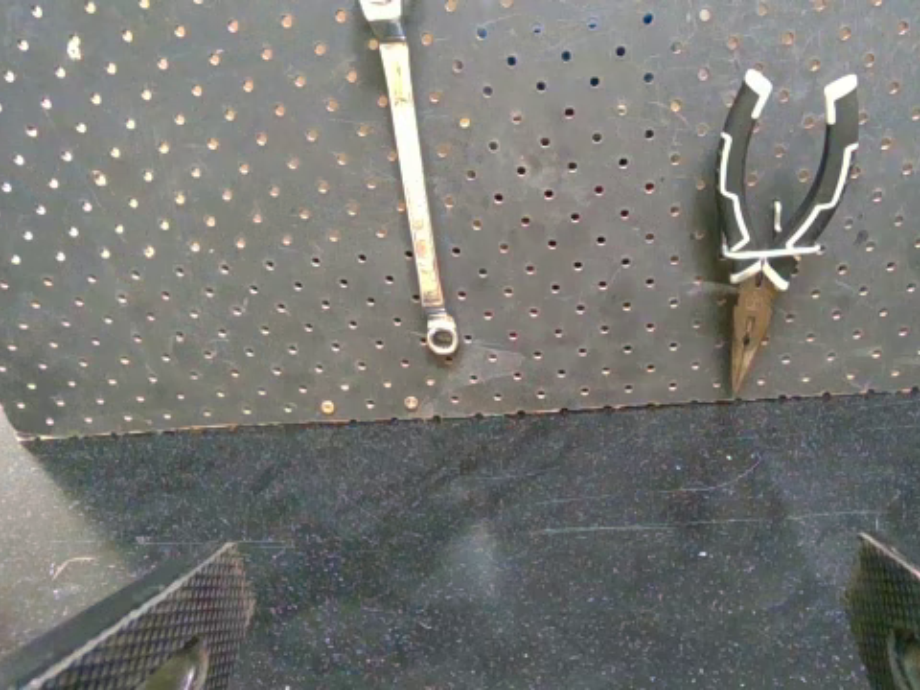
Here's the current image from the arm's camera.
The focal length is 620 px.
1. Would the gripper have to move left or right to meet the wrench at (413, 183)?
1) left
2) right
1
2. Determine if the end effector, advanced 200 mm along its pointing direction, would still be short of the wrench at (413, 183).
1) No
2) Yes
2
